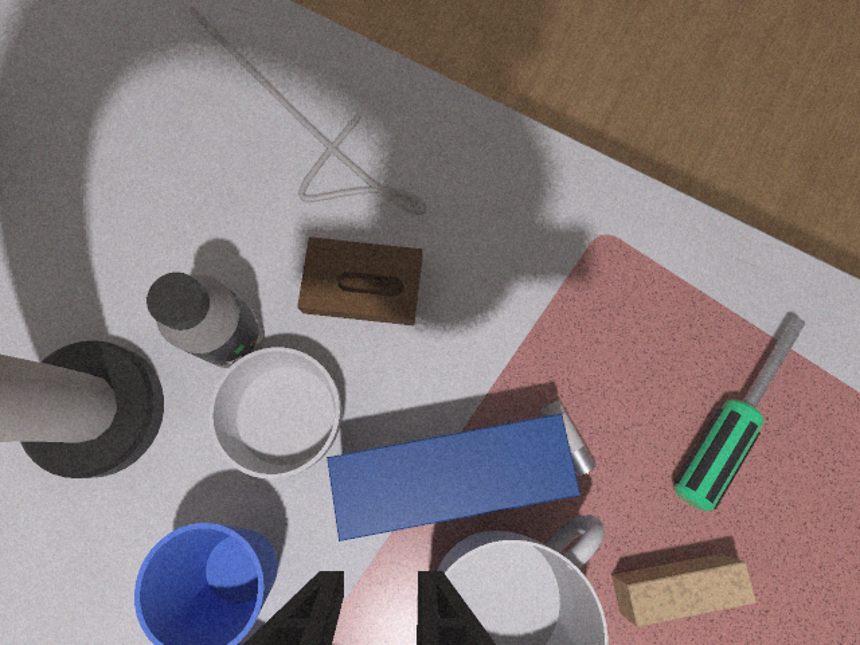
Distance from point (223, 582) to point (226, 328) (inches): 6.6 inches
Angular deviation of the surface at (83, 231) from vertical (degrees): 90 deg
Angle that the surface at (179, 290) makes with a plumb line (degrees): 90 deg
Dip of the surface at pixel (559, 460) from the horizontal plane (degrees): 0 deg
